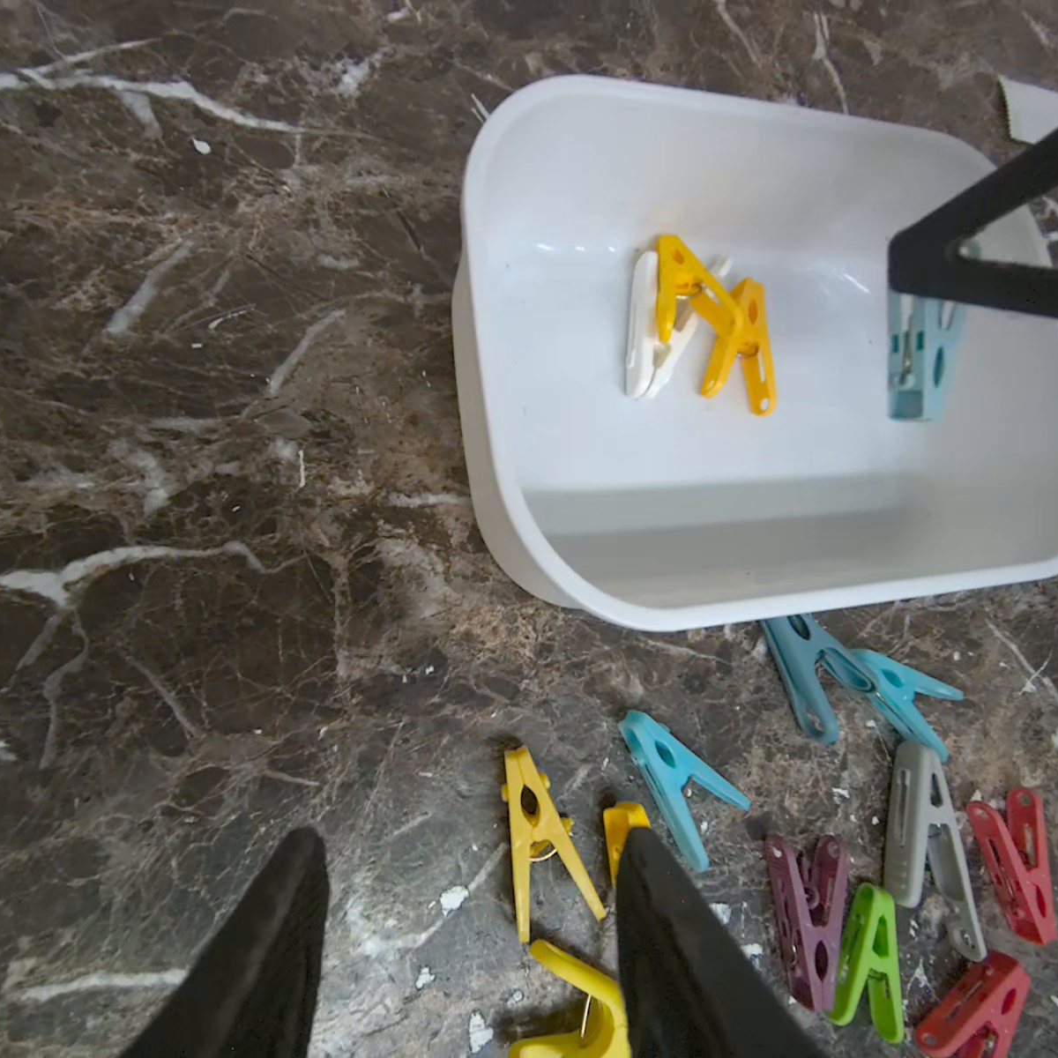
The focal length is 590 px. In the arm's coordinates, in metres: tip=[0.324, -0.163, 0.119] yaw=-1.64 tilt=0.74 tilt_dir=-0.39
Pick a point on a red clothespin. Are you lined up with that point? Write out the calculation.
Red clothespin: at (978, 1004)
Where the gripper would land if lowered vertically: (377, 767)
Error right in the picture ≈ 0.237 m
Error up in the picture ≈ -0.092 m
Picture right, in the arm's axes = (cos(yaw), sin(yaw)) = (cos(-1.64), sin(-1.64)) = (-0.069, -0.998)
Picture up, in the arm's axes = (-sin(yaw), cos(yaw)) = (0.998, -0.069)
Move = error right × picture right + error up × picture up = 0.237 × (-0.069, -0.998) + (-0.092) × (0.998, -0.069) = (-0.108, -0.230) m
Goal = tip + move = (0.324, -0.163) + (-0.108, -0.230) = (0.216, -0.393) m
Distance to move = √((-0.108)² + (-0.230)²) = 0.254 m
Lined up (within 0.02 m)? 0.254 ≥ 0.02, so no
